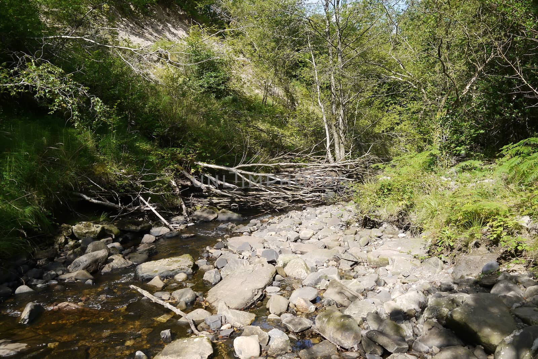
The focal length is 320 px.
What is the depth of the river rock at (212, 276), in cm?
539.1
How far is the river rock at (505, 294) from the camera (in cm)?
352.5
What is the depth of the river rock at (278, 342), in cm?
352.1
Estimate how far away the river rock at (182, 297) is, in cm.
475.4
